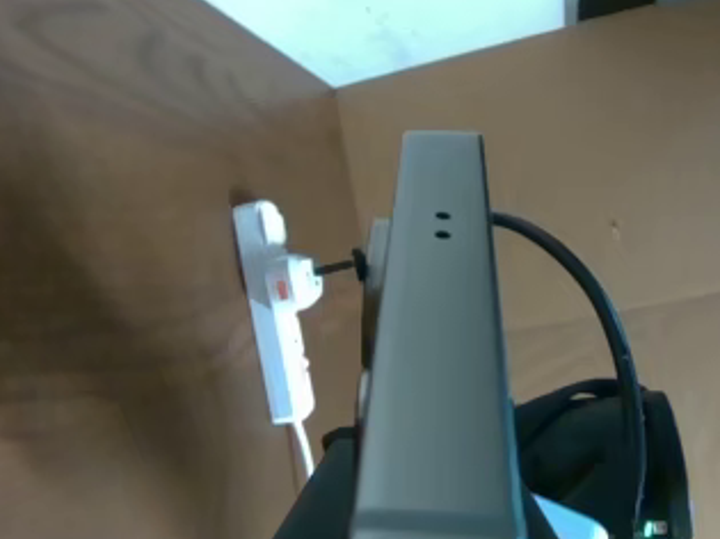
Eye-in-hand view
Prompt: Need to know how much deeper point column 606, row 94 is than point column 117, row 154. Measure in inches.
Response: 17.5

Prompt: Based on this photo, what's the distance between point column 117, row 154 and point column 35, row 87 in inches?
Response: 3.3

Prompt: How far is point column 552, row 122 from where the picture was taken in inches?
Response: 39.6

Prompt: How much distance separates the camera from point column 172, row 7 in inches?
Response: 26.0

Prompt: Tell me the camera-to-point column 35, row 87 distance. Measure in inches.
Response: 18.2

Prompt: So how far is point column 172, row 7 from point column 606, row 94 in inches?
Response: 23.5

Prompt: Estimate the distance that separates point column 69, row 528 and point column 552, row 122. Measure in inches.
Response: 31.4

